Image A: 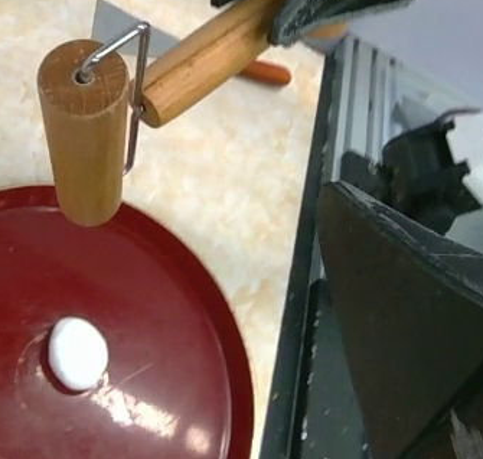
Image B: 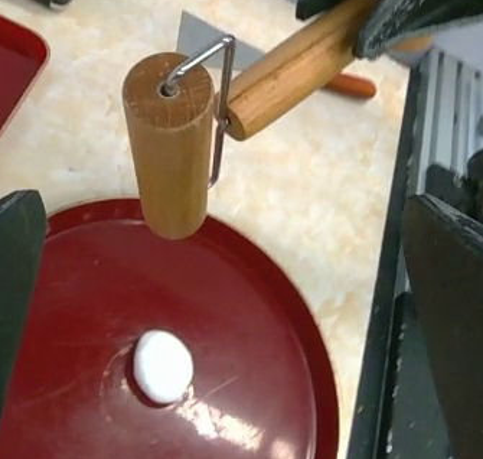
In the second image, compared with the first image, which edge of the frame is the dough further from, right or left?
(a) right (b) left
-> (b) left
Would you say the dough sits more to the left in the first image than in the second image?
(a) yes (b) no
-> (a) yes
